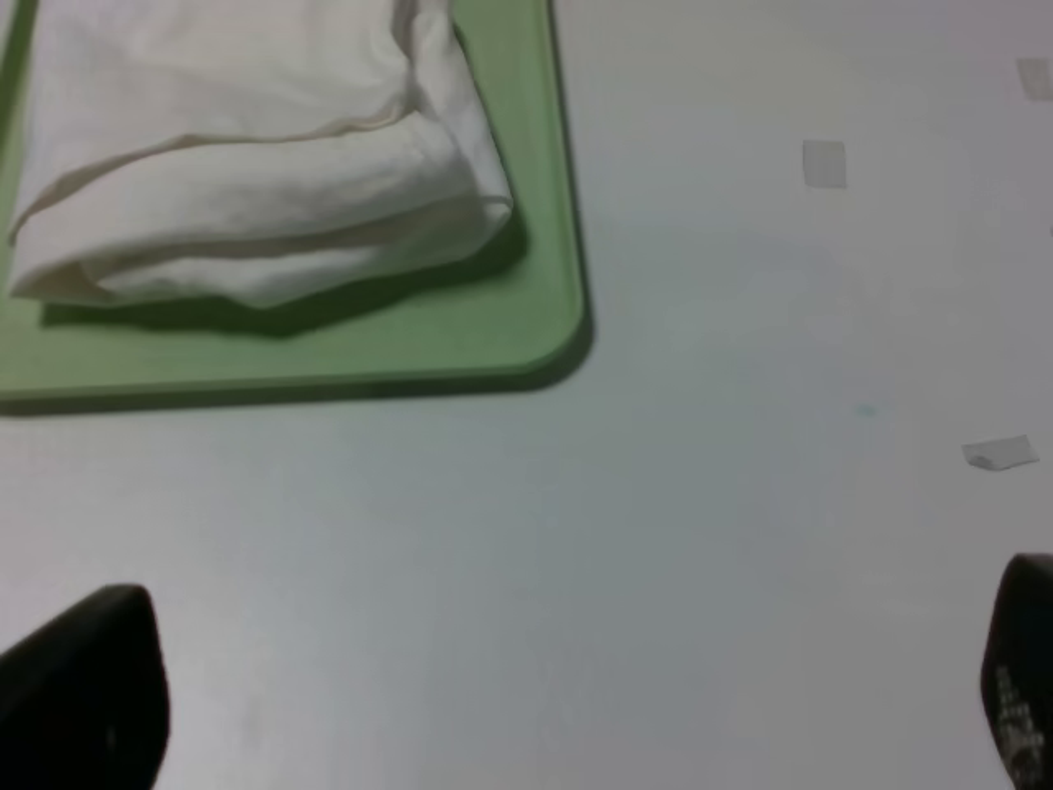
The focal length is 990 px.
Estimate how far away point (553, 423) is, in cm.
37.2
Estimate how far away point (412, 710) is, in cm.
30.9
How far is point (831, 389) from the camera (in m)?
0.378
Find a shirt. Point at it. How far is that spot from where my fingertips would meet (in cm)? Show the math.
Where the fingertips would meet: pixel (562, 644), depth ≈ 12.4 cm
Shirt: pixel (247, 148), depth ≈ 38.1 cm
Ahead = object depth − fingertip depth = 38.1 − 12.4 = 25.7 cm
Right of the fingertips ≈ -11.3 cm
Down from the fingertips ≈ -12.6 cm
Straight-line distance = √(ahead² + right² + down²) = √(25.7² + (-11.3)² + (-12.6)²) = 30.8 cm
